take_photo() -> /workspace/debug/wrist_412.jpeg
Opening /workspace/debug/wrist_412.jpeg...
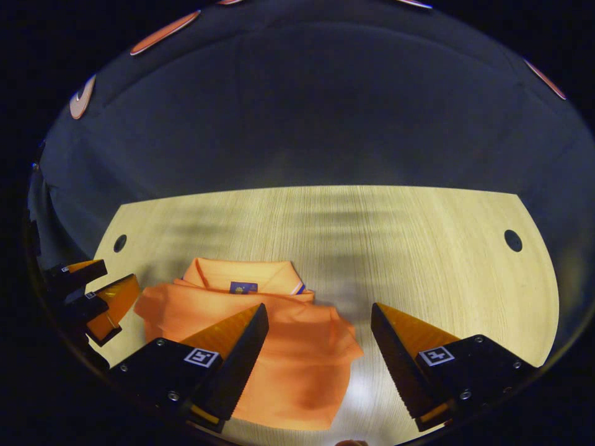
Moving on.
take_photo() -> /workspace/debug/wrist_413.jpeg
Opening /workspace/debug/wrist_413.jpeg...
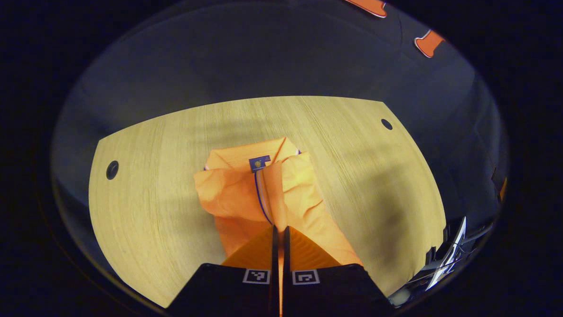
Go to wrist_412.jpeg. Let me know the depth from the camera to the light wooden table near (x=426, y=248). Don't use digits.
twenty-five centimetres

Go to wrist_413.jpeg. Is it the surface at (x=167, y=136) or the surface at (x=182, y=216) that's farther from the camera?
the surface at (x=167, y=136)

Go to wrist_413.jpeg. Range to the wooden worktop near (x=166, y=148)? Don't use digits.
twenty-eight centimetres

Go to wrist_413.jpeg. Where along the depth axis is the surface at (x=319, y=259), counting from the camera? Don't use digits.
eight centimetres

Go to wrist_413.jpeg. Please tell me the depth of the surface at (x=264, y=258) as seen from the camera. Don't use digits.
eight centimetres

